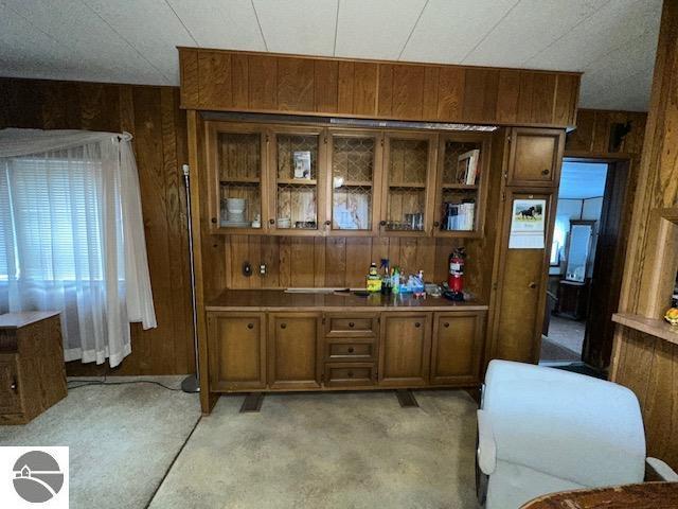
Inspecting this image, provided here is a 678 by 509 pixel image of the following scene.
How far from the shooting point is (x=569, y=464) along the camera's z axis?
1.08m

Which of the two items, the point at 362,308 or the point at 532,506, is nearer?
the point at 532,506

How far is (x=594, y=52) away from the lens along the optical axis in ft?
5.72

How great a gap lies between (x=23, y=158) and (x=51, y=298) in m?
1.13

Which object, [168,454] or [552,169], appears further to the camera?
[552,169]

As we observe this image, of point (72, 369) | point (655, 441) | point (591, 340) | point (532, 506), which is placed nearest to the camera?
point (532, 506)

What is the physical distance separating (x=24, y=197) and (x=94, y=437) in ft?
6.27

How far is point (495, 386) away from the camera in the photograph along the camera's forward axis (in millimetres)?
1178

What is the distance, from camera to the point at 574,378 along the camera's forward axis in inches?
44.5

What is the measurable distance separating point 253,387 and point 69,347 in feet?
5.49

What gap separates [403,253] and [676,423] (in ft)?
5.88

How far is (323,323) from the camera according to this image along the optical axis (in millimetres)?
2090

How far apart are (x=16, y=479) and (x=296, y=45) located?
2877 mm

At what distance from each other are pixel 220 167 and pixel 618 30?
265 centimetres

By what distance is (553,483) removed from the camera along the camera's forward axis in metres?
1.10

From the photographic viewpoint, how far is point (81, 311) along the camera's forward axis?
7.50ft

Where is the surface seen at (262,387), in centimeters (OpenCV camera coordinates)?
(-59, 103, 212)

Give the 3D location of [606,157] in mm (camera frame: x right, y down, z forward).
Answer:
(2554, -925, 2619)

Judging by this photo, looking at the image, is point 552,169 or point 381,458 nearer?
point 381,458

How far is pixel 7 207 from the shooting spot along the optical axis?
2184 millimetres

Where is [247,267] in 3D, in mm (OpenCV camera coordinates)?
(-824, 119, 2467)

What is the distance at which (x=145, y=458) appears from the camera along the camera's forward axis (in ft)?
5.48

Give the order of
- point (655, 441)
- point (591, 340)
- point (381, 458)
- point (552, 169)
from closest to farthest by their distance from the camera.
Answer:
point (655, 441) < point (381, 458) < point (552, 169) < point (591, 340)
